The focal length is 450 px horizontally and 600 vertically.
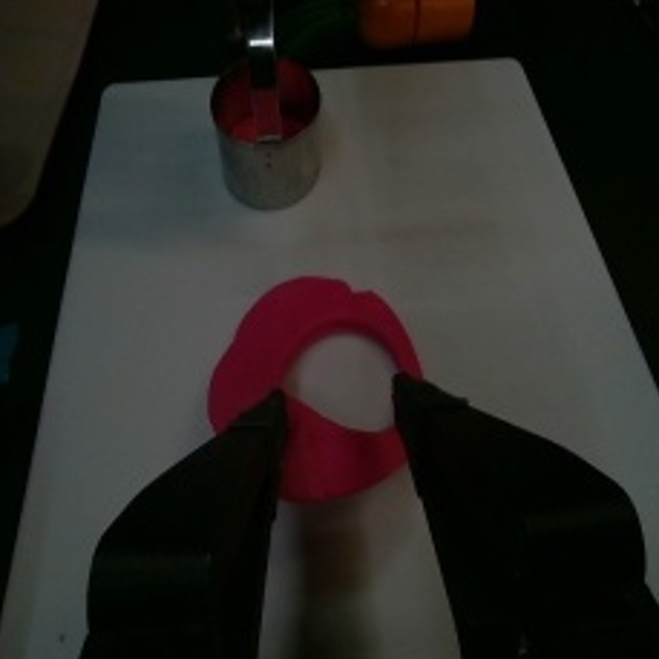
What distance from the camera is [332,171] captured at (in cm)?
27.1

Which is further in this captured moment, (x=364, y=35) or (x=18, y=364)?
(x=364, y=35)

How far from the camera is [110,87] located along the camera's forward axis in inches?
11.69

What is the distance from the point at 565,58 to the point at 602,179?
0.315 feet

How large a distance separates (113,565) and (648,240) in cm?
29.5

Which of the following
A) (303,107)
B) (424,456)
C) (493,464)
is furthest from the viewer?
(303,107)

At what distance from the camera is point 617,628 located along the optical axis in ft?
0.218

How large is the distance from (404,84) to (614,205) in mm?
145

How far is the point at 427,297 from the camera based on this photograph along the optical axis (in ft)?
0.770

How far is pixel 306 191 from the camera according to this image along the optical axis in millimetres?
260

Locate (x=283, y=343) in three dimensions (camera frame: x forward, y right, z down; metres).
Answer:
(0.201, -0.021, 0.005)

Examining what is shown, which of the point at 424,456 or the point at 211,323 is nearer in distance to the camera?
the point at 424,456

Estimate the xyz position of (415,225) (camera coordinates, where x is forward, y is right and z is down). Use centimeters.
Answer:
(25.5, 4.9, -4.4)

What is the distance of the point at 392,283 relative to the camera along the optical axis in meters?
0.238

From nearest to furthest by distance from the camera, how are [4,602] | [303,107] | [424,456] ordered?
[424,456]
[4,602]
[303,107]

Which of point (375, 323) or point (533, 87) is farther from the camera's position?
point (533, 87)

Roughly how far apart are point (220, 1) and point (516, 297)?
0.900 feet

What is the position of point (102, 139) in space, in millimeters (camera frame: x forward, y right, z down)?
(277, -140, -88)

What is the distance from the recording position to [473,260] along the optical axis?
0.246 metres

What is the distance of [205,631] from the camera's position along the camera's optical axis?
0.069m

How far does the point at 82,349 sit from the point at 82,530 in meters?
0.067

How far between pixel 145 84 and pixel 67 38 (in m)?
0.072

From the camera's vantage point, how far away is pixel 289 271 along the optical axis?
239 mm
